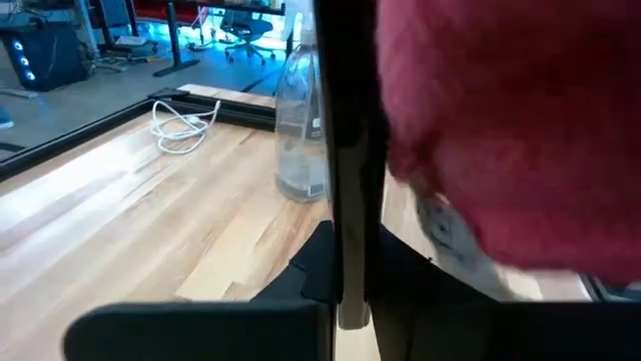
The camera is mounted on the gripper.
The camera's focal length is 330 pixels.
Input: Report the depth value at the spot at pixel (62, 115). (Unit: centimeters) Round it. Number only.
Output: 259
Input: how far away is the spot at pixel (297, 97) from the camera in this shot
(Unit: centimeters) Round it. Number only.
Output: 38
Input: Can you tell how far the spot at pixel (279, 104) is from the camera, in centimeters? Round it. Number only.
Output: 40
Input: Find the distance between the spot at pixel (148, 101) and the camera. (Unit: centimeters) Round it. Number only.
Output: 66
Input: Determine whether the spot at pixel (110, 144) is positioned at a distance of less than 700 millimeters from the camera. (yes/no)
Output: Yes
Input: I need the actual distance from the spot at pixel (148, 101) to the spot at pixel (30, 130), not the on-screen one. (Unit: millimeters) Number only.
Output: 2463
